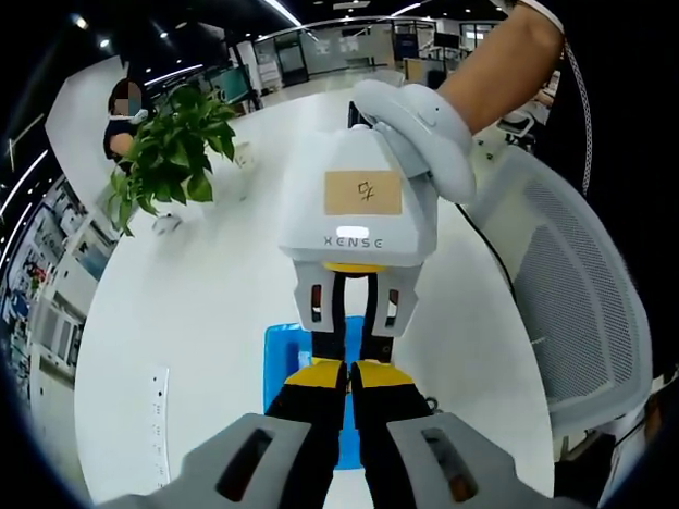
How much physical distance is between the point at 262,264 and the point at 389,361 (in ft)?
0.991

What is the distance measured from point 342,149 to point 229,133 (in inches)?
18.96

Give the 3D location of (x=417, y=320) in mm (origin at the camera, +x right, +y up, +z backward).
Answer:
(102, -87, -282)

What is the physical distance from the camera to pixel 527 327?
0.903 ft

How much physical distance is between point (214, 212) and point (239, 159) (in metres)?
0.187

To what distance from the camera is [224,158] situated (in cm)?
79.0

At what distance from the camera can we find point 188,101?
0.351 m

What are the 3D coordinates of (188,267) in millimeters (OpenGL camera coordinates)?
(-334, -26, -431)

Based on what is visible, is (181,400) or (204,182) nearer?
(181,400)

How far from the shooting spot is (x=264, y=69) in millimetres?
4248

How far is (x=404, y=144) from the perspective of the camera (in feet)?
0.255

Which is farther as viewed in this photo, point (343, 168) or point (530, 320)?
point (530, 320)

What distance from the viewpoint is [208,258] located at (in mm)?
433

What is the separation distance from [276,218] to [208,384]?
0.344 m

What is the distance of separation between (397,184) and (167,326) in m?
0.475

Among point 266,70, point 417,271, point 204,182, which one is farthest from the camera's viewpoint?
point 266,70

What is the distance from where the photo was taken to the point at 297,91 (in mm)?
3961

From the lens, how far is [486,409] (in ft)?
0.607

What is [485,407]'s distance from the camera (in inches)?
7.38

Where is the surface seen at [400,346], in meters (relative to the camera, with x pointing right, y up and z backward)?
(0.076, -0.115, -0.265)

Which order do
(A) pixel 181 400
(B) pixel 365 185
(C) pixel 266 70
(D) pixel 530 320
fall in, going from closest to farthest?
(B) pixel 365 185 < (A) pixel 181 400 < (D) pixel 530 320 < (C) pixel 266 70

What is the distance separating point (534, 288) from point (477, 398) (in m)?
0.207

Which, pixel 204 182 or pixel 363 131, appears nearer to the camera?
pixel 363 131
